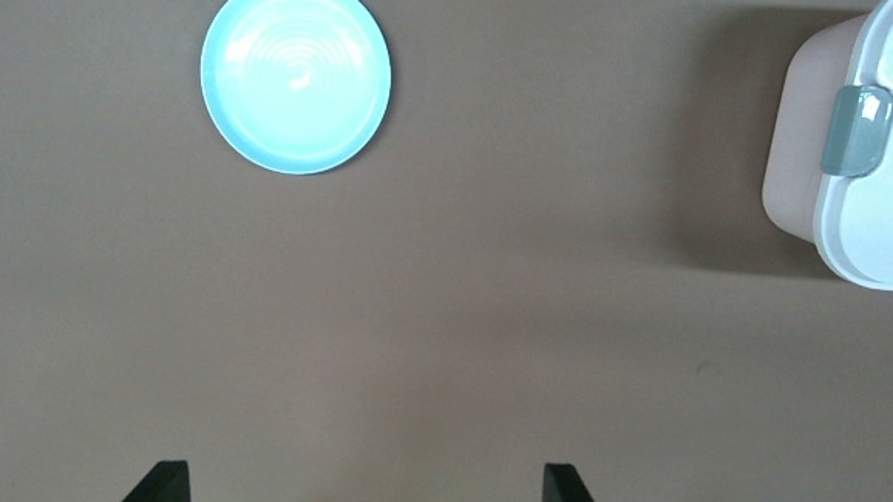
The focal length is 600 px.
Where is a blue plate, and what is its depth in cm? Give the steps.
Position in the image: (294, 67)
Opposite edges: (201, 74), (390, 74)
Size in pixels = 390 - 201 = 189 px
True size: about 18.3 cm
Distance = focal length * true size / size in pixels = 600 * 18.3 / 189 = 58.1 cm
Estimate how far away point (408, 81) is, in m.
0.59
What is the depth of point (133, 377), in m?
0.68
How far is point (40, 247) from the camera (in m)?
0.65
